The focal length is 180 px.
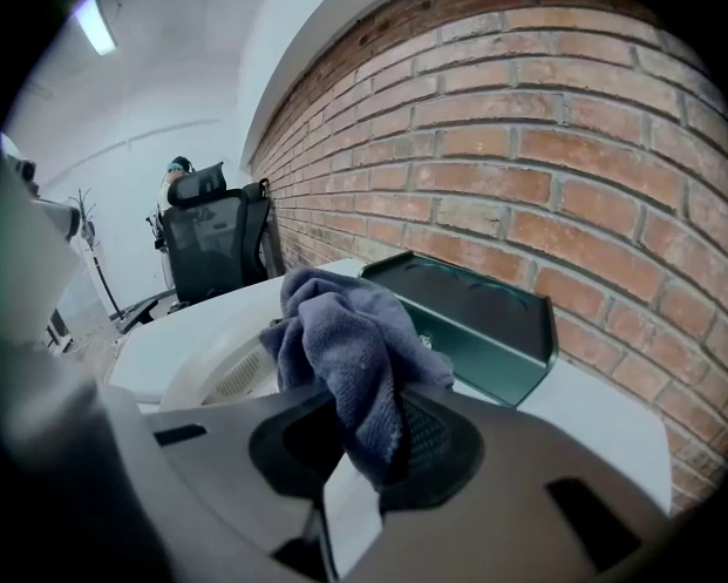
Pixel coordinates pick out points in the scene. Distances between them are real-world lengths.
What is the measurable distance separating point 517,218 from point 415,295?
0.184 metres

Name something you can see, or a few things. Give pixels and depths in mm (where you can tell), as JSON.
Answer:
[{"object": "telephone", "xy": [220, 372]}, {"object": "cloth", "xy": [342, 341], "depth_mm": 87}]

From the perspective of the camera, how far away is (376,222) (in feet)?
1.347

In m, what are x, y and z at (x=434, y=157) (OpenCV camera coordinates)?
(0.119, -0.231, 0.249)

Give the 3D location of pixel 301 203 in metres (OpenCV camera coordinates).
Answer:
(-0.285, -0.399, 0.738)

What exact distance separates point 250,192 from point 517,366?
66.44 inches

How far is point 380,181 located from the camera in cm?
35.9

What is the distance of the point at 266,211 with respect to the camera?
1.096 m

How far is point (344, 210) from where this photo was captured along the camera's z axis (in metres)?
0.502

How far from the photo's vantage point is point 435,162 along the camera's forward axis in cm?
25.1

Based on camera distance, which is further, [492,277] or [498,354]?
[492,277]

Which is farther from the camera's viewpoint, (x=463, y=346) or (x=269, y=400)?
(x=463, y=346)

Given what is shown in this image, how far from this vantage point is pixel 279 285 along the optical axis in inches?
15.23

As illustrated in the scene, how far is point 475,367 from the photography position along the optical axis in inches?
6.17

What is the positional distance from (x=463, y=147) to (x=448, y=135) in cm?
3.6

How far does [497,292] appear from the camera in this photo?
0.685 feet

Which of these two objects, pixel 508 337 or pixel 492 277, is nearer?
pixel 508 337

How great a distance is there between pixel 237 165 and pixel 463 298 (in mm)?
2829
